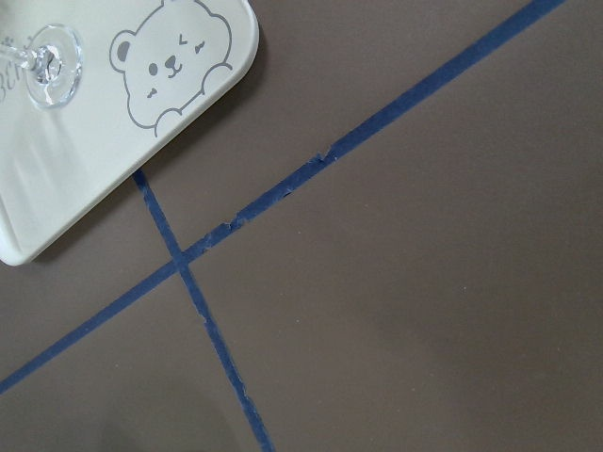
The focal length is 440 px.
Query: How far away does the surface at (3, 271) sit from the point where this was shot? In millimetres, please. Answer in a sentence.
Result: The depth of the surface at (3, 271) is 403 mm.
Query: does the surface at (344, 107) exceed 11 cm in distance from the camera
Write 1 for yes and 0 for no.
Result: 1
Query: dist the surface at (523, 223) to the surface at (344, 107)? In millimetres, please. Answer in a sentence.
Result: In the real scene, the surface at (523, 223) and the surface at (344, 107) are separated by 119 mm, point to point.
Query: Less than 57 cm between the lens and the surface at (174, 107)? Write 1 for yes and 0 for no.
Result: 1
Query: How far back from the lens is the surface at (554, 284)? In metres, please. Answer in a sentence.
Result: The surface at (554, 284) is at a depth of 0.219 m.
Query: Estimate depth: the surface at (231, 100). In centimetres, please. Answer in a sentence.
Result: In camera coordinates, the surface at (231, 100) has a depth of 29.5 cm.
